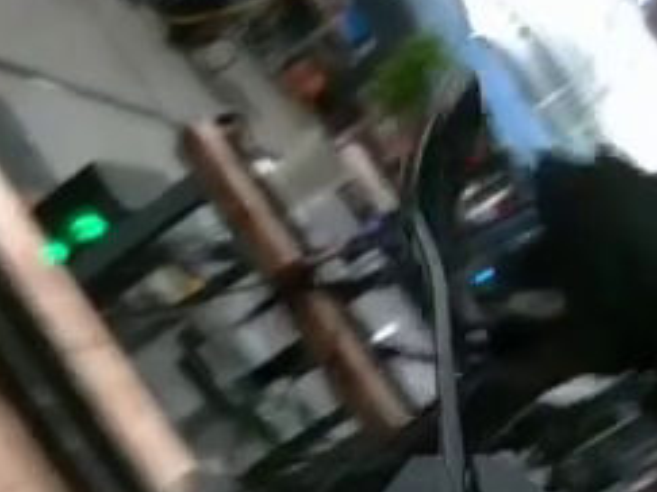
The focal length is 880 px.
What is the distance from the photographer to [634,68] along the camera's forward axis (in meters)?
4.943

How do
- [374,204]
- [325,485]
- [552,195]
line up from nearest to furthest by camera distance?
1. [552,195]
2. [325,485]
3. [374,204]

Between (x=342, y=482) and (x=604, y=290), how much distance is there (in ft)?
1.141

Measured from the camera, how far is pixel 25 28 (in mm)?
3960

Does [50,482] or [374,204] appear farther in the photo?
[374,204]

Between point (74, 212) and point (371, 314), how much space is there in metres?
0.830

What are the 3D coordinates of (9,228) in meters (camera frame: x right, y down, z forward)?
(-0.259, -0.012, 0.738)

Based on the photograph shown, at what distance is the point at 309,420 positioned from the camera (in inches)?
120.77

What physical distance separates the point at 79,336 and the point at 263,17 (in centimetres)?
509.4

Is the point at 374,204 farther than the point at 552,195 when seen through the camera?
Yes

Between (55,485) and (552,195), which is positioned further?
(55,485)

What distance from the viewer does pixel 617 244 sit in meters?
0.238

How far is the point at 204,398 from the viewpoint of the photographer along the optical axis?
267.7cm

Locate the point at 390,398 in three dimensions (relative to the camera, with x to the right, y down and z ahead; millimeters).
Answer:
(119, 289, 1628)

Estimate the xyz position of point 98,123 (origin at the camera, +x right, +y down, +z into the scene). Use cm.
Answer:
(-99.5, -52.4, 398.0)

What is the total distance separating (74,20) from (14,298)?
14.084 feet

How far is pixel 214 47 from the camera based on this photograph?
5732mm

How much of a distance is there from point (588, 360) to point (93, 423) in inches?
18.24

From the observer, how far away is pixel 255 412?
278.8 centimetres

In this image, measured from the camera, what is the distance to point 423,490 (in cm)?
9.0

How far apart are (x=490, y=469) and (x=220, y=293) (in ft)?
9.243

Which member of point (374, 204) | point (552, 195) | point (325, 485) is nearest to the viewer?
point (552, 195)

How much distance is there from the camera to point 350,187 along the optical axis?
2.014 m
